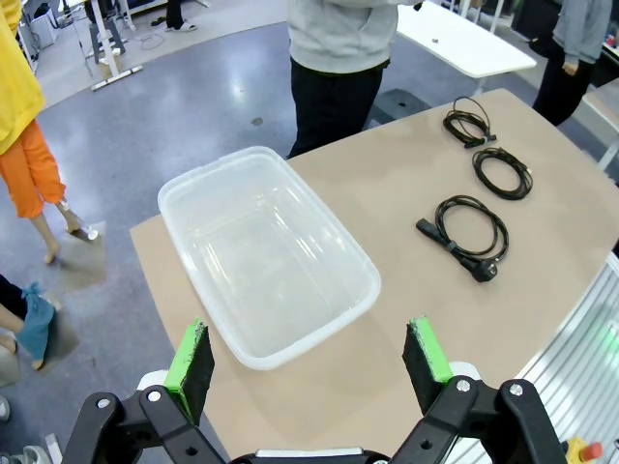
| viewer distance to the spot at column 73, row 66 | 280.9 cm |
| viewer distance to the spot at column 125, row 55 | 282.8 cm |
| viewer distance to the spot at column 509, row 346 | 50.3 cm |
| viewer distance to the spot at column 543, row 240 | 63.0 cm |
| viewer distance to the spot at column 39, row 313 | 123.4 cm |
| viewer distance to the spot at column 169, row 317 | 52.0 cm |
